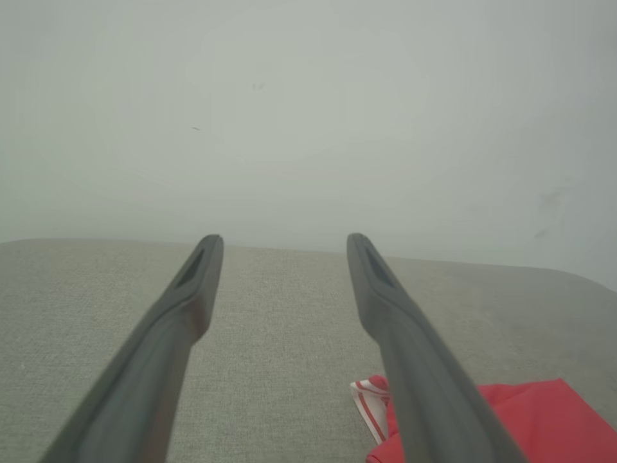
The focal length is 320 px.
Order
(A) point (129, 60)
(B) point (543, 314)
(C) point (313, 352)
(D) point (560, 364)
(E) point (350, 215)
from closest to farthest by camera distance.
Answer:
(C) point (313, 352), (D) point (560, 364), (B) point (543, 314), (A) point (129, 60), (E) point (350, 215)

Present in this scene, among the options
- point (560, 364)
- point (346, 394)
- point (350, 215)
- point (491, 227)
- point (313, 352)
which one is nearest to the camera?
point (346, 394)

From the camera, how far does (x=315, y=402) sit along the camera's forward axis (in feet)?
0.862

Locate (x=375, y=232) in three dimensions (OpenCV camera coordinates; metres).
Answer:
(0.152, 0.002, 0.721)

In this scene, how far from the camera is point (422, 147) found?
66.1 centimetres

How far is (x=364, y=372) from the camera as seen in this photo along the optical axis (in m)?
0.300

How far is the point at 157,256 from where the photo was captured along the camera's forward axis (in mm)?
439

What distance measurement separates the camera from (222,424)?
0.766ft

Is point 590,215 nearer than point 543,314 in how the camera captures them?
No

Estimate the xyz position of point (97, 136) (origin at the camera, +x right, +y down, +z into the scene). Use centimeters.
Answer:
(-38.7, -17.5, 55.0)

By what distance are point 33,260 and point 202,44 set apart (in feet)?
1.384

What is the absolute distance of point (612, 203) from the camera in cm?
81.5

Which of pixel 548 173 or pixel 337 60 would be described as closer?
pixel 337 60

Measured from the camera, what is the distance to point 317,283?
0.427 meters

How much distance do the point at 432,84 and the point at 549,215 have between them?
473 mm

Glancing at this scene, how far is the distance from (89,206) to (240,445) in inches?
22.66

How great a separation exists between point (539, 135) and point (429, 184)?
269 mm

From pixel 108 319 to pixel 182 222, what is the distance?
0.357 m

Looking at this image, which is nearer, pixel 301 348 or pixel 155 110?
pixel 301 348

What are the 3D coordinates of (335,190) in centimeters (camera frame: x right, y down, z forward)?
(5.7, -8.7, 66.6)

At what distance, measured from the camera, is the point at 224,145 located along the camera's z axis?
1.941 feet

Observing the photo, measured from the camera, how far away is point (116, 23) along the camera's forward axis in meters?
0.485

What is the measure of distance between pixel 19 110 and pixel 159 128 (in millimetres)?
241
